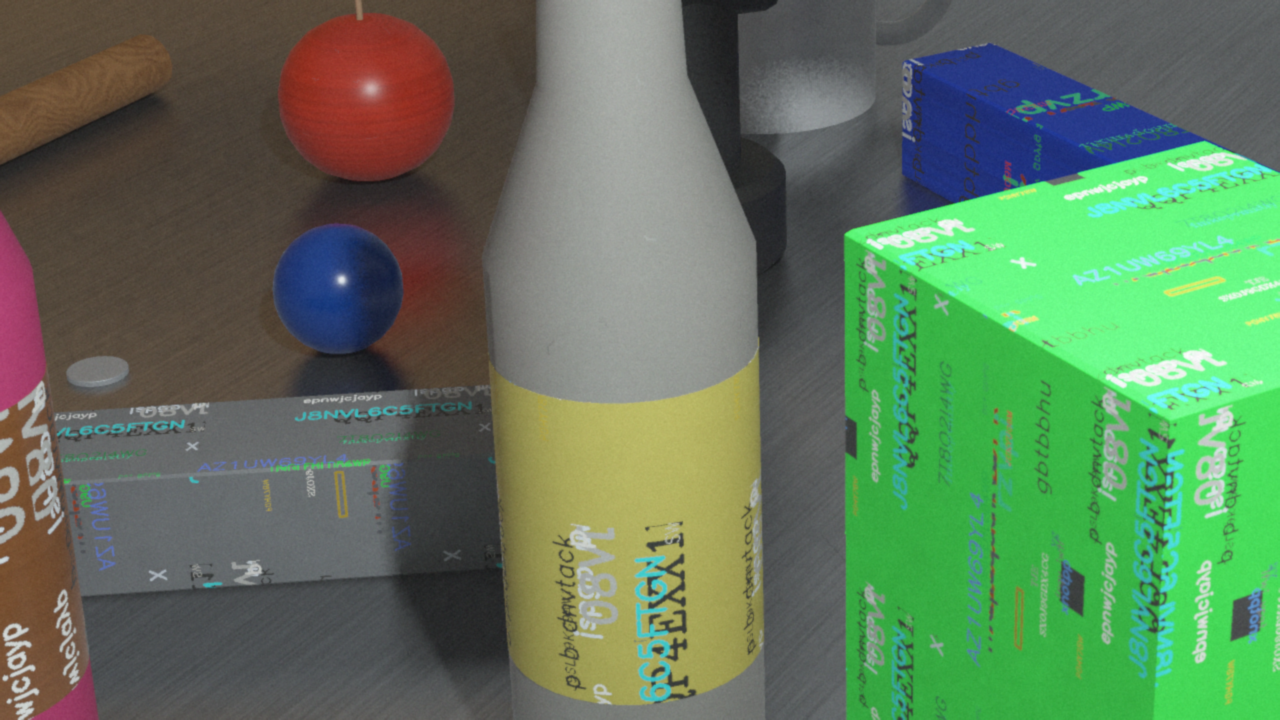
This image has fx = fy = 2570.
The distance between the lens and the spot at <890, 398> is 38 cm.
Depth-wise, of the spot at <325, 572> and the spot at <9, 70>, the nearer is the spot at <325, 572>.
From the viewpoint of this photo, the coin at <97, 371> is 84 cm away.
